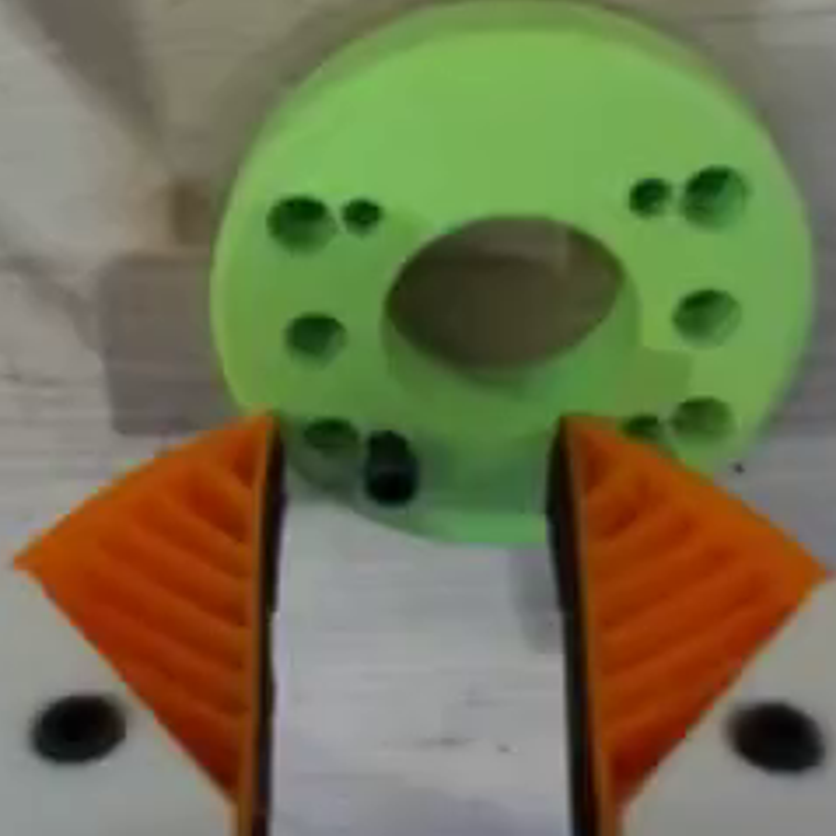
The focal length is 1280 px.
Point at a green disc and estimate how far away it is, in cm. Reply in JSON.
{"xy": [512, 106], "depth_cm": 17.0}
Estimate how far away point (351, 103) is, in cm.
17.1
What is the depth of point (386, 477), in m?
0.206
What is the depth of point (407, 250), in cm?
18.2
